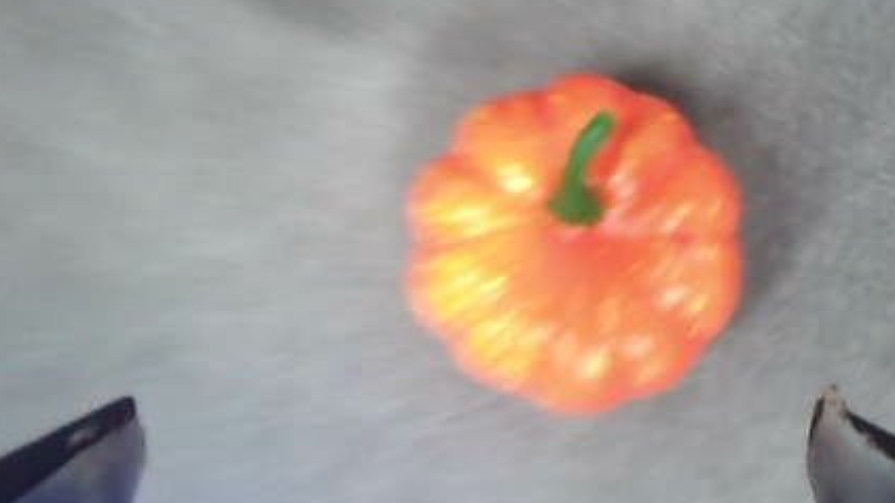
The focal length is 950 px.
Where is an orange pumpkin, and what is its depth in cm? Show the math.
Position in the image: (574, 273)
Opposite edges: (458, 128), (693, 362)
Size in pixels = sqrt((693 - 458)^2 + (362 - 128)^2) = 332 px
Real size: about 8.0 cm
Depth = focal length * real size / size in pixels = 950 * 8.0 / 332 = 22.9 cm
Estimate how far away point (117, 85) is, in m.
0.293
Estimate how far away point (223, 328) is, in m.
0.282
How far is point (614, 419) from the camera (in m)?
0.262
